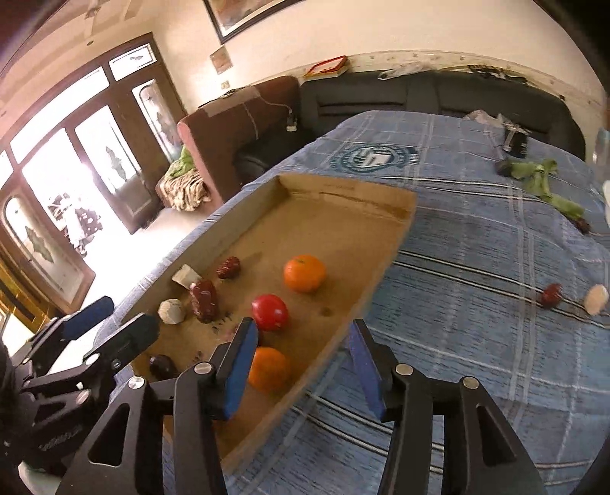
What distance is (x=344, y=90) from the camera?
113.6 centimetres

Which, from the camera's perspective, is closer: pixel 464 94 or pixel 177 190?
pixel 464 94

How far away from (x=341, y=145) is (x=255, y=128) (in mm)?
1231

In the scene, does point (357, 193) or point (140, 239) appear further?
point (140, 239)

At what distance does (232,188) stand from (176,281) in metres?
1.400

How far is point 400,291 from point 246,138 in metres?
1.527

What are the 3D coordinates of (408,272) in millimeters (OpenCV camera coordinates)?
(97, 9, 196)

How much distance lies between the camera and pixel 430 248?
8.09 inches

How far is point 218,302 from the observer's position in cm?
22.9

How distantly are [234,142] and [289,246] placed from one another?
138.3 cm

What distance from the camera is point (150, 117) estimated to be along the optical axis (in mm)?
2173

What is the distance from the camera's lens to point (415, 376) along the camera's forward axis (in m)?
0.069

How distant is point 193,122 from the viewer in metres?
1.085

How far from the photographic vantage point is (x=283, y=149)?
4.373 feet

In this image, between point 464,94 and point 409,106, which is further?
point 409,106

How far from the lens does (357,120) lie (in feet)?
1.652

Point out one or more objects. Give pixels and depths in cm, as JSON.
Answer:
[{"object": "orange", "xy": [305, 273], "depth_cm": 19.5}, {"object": "red tomato", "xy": [270, 312], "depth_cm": 17.8}]

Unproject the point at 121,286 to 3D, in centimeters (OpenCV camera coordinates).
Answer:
(-172.6, 22.5, 175.4)
